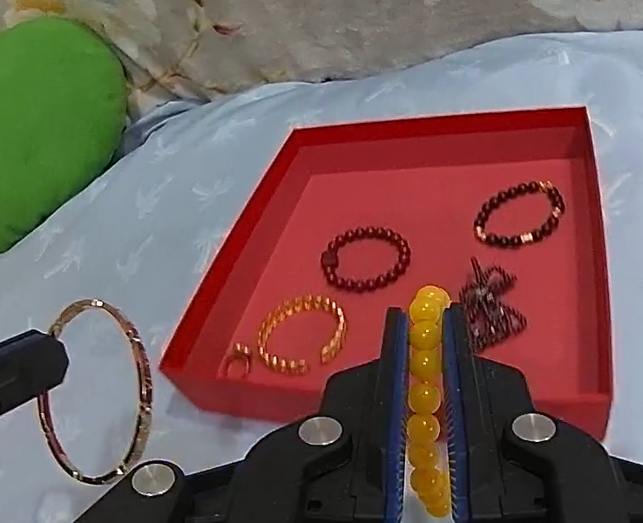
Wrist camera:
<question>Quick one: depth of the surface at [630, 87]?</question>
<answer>about 37.2 cm</answer>
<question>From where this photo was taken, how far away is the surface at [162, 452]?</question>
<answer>about 31.7 cm</answer>
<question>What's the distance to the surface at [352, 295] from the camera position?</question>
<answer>about 36.1 cm</answer>
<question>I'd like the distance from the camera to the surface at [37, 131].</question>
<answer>about 59.1 cm</answer>
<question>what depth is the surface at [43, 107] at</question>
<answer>about 59.8 cm</answer>
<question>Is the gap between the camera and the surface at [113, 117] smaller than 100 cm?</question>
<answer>yes</answer>
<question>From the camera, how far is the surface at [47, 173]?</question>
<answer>about 59.3 cm</answer>
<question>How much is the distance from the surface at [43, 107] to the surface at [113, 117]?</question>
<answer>about 9.8 cm</answer>
